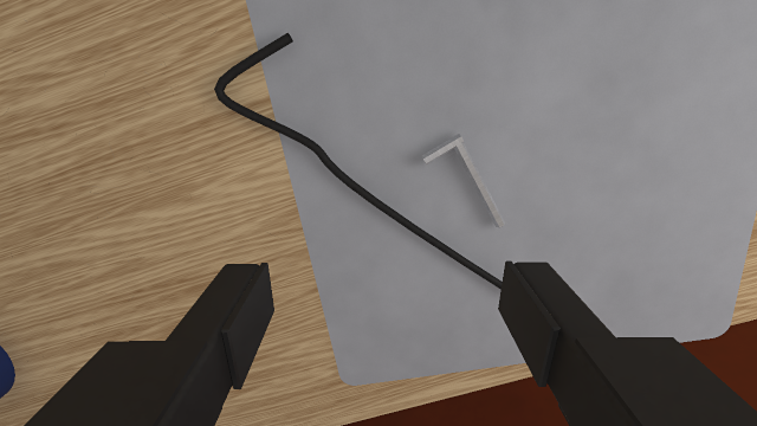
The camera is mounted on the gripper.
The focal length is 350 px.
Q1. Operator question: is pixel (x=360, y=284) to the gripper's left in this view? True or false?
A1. True.

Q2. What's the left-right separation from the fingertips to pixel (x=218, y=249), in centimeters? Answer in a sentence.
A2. The lateral move that lines the hand up with pixel (x=218, y=249) is 12.5 centimeters left.

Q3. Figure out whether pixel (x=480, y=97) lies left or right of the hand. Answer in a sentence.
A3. To center on pixel (x=480, y=97), the arm must translate right.

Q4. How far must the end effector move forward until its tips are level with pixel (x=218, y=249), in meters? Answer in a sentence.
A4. The forward distance from the fingertips along the approach axis to pixel (x=218, y=249) is 0.137 meters.

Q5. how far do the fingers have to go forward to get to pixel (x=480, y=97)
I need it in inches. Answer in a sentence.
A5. Along where the gripper points, the separation between its tips and pixel (x=480, y=97) is 5.6 inches.

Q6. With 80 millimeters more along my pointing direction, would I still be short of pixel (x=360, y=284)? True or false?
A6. True.

